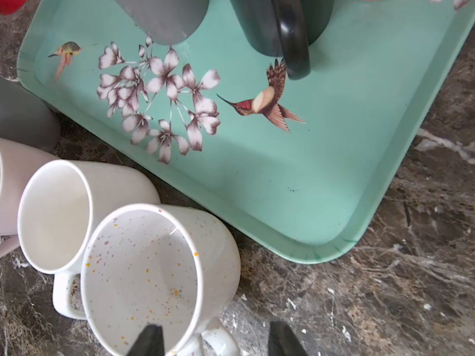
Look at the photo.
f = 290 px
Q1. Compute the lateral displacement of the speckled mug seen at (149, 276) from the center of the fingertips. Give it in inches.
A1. left 2.2 in

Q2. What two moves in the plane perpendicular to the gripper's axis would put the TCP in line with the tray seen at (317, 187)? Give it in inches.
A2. right 3.2 in / down 0.9 in

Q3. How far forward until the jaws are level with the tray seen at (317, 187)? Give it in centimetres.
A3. 13.7 cm

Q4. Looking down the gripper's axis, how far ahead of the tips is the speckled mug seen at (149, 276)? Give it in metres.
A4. 0.125 m

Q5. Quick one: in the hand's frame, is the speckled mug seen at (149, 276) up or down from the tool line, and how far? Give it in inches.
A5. down 3.9 in

